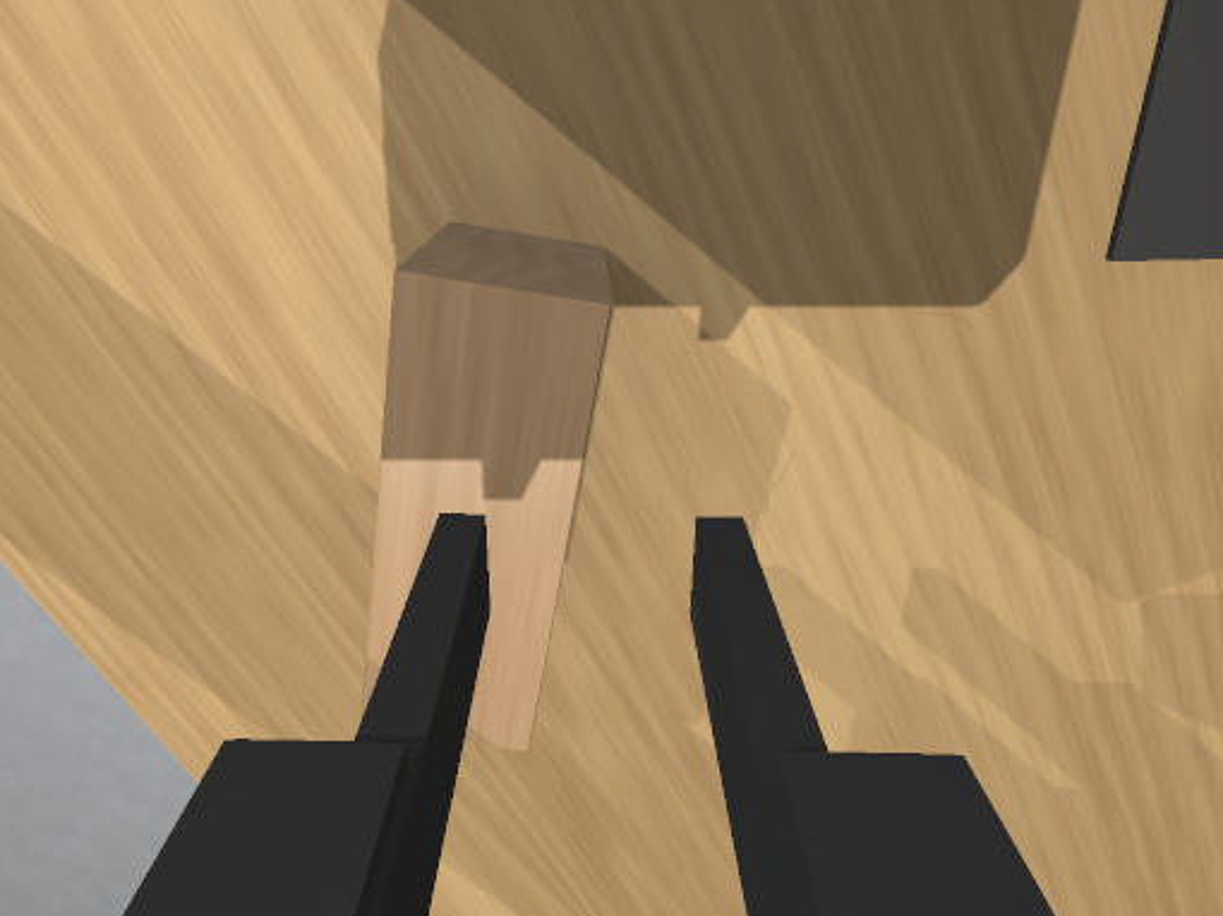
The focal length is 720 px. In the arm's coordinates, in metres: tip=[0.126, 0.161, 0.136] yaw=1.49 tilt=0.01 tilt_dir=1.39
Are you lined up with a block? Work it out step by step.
Block: at (488, 440)
Going straight down, the gripper lands at: (587, 381)
Offset right in the picture ≈ -0.019 m
Offset up in the picture ≈ 0.011 m (measured parallel to the ground, though from here the point appears below the landing spot)
Picture right, in the arm's axes = (cos(yaw), sin(yaw)) = (cos(1.49), sin(1.49)) = (0.081, 0.997)
Picture up, in the arm's axes = (-sin(yaw), cos(yaw)) = (-0.997, 0.081)
Move = offset right × picture right + offset up × picture up = -0.019 × (0.081, 0.997) + 0.011 × (-0.997, 0.081) = (-0.013, -0.018) m
New position = tip + move = (0.126, 0.161) + (-0.013, -0.018) = (0.113, 0.143) m
Length of the move = √((-0.013)² + (-0.018)²) = 0.022 m
Lined up (within 0.02 m)? 0.022 ≥ 0.02, so no
